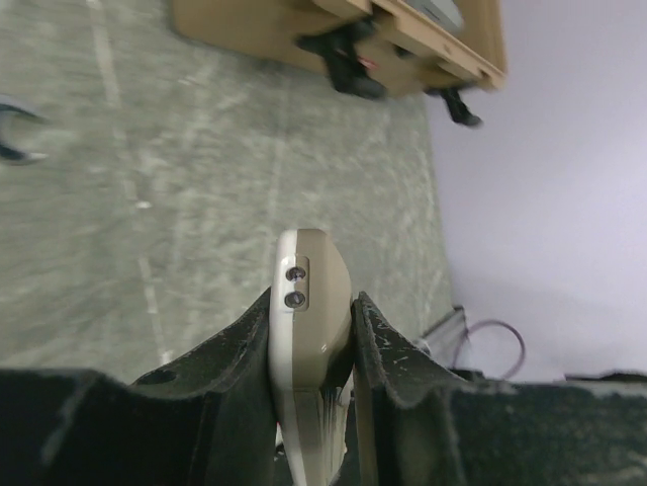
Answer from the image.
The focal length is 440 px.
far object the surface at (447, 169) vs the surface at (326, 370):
the surface at (447, 169)
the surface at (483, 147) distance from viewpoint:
78.2cm
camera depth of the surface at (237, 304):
42.1cm
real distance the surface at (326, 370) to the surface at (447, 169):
78.0cm
